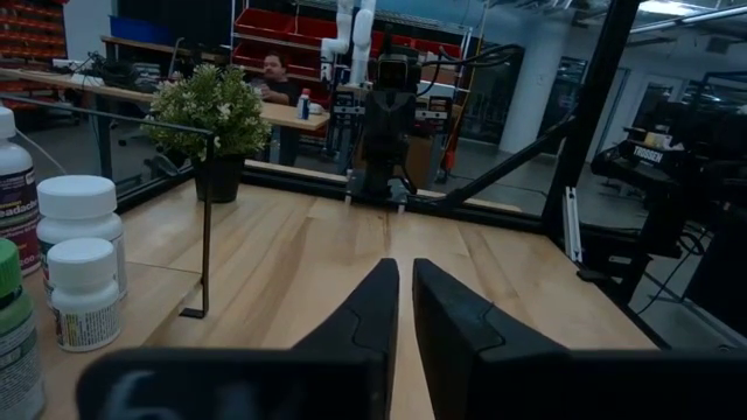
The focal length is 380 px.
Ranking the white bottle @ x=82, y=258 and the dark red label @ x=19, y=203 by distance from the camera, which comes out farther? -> dark red label
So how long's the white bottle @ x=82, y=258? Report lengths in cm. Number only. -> 7.5
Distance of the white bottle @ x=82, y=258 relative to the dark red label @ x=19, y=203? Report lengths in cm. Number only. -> 11.4
